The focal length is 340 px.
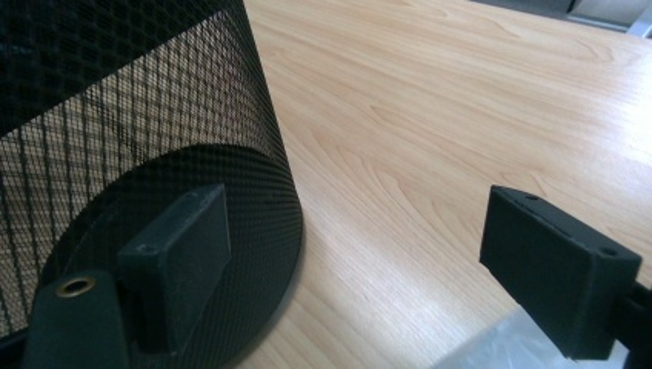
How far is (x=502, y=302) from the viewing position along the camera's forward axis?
190 millimetres

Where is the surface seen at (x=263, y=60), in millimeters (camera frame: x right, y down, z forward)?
(-72, -143, 388)

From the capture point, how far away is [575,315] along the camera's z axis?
2.66 inches

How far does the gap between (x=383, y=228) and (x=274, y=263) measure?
0.080 m

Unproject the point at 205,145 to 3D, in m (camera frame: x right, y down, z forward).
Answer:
(-0.048, -0.016, 0.134)

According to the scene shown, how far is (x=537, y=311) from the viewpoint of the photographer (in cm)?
7.8

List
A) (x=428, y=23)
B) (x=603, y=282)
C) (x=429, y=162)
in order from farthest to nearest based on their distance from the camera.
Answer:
(x=428, y=23)
(x=429, y=162)
(x=603, y=282)

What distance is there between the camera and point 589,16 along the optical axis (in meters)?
1.340

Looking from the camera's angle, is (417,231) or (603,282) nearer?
(603,282)

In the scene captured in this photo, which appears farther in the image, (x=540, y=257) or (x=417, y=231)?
(x=417, y=231)

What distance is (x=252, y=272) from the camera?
0.588 ft

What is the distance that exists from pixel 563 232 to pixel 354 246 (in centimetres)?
16.2

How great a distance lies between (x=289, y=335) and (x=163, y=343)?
0.144 metres

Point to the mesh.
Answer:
(116, 116)

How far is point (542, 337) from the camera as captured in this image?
0.574ft

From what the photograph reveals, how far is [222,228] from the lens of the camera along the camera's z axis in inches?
3.61

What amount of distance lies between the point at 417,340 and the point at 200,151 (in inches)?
5.97

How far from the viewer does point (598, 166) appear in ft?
0.763
